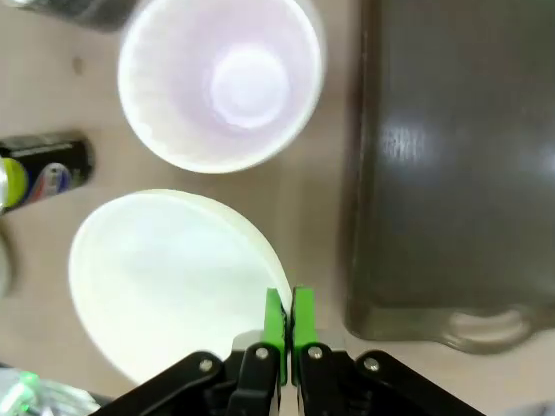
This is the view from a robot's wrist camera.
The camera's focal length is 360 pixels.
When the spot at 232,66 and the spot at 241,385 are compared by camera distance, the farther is the spot at 232,66.
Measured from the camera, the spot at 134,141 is twenty-eight centimetres away.
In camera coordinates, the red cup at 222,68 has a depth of twenty-six centimetres.
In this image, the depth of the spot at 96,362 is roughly thirty-four centimetres.
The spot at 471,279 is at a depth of twenty-nine centimetres.
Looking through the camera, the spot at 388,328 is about twenty-eight centimetres away.
